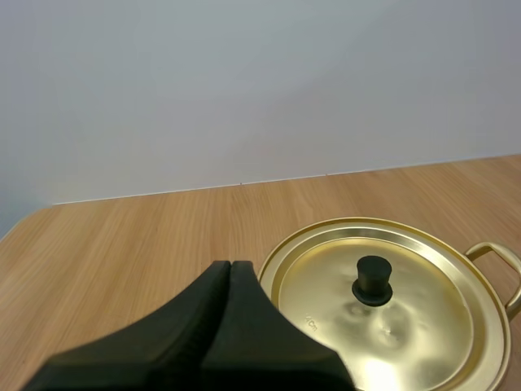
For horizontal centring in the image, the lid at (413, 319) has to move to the left.
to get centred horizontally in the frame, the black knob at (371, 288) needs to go left.
